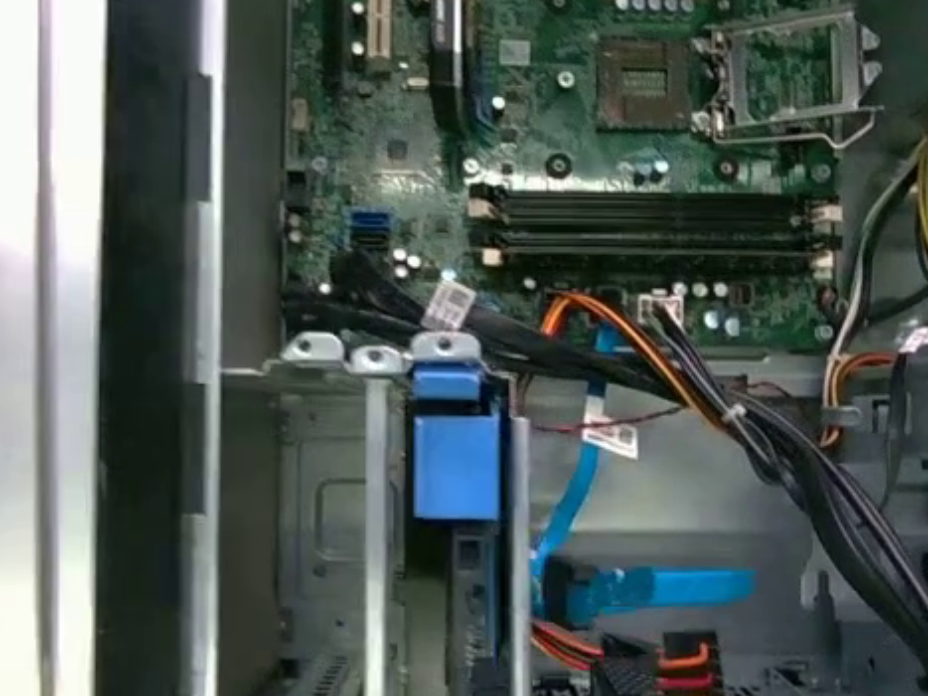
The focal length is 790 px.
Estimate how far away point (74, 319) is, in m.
0.36
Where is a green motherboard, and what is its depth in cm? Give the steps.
Position in the image: (573, 166)
Opposite edges: (287, 129), (813, 129)
Apparent size = 813 - 287 = 526 px
Real size ~ 23.0 cm
Depth = focal length * real size / apparent size = 790 * 23.0 / 526 = 34.5 cm
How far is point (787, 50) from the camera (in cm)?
35.4
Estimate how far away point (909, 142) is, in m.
0.35
